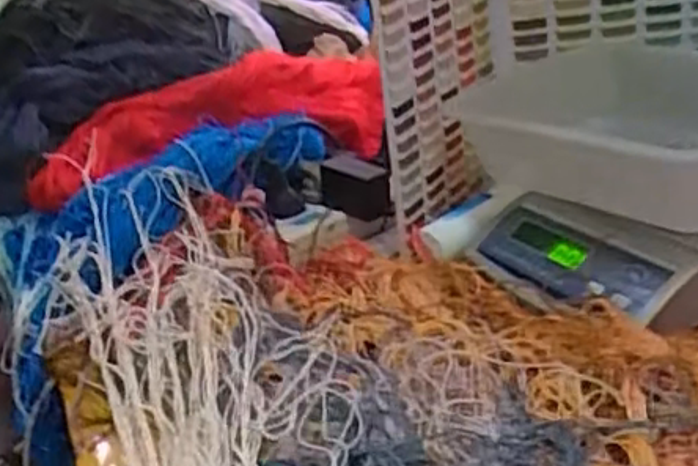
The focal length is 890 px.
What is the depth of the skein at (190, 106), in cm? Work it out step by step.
Edges: (33, 177), (385, 119)
True span ≈ 35.8 cm
Span in the image = √((385 − 33)² + (177 − 119)²) = 357 px
Depth = focal length × true span / span in the image = 890 × 35.8 / 357 = 89.2 cm
